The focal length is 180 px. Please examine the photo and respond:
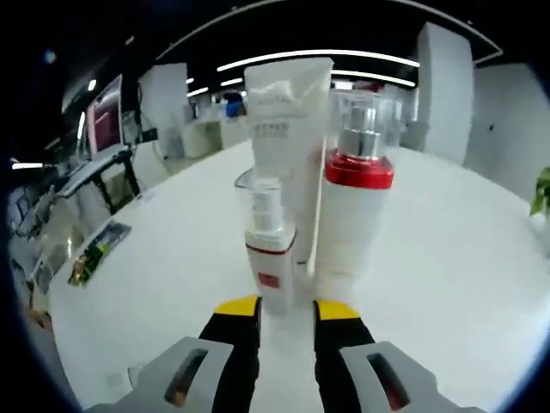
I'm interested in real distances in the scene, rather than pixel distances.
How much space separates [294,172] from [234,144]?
2711mm

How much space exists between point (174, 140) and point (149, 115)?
0.86m

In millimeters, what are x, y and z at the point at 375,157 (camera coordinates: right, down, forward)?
(45, -29, 81)

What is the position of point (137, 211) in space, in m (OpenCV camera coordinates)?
(-0.331, -0.009, 0.304)

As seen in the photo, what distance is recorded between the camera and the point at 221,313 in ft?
0.25

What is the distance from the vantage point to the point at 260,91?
9.1 cm

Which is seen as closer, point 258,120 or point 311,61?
point 311,61

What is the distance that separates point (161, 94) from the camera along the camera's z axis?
8.276ft

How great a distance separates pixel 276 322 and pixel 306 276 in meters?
0.06

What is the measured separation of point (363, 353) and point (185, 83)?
476.7 cm

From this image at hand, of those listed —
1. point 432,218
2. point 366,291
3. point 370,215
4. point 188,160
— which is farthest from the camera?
point 188,160

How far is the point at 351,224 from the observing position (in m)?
0.09

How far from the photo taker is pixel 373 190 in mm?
82

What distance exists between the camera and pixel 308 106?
86 millimetres

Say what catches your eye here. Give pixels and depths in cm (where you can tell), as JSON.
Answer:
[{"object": "white table", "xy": [448, 285]}, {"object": "red label", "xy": [269, 280], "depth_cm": 11.8}, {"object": "white tube", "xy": [288, 120], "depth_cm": 9.3}, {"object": "red collar", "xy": [359, 172], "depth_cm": 8.1}]

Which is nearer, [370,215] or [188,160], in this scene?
[370,215]

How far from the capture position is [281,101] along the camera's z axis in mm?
89

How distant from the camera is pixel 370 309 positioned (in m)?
0.14
